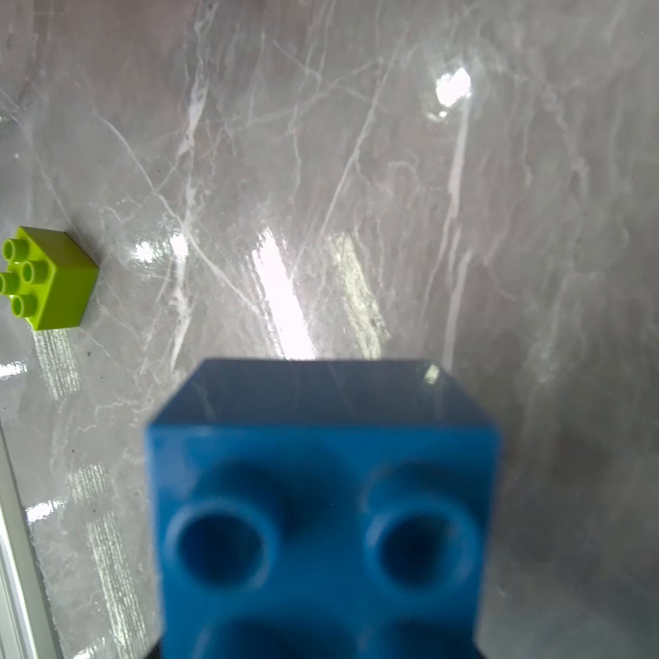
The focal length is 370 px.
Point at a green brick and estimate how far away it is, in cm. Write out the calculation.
Pixel: (47, 280)
Opposite edges: (29, 322), (59, 231)
Apparent size = √((59 − 29)² + (322 − 231)²) = 96 px
Physical size ≈ 4.1 cm
Depth = focal length × physical size ÷ apparent size = 370 × 4.1 ÷ 96 = 15.8 cm
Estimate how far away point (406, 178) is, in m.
0.11
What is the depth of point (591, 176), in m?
0.09
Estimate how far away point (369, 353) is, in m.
0.12
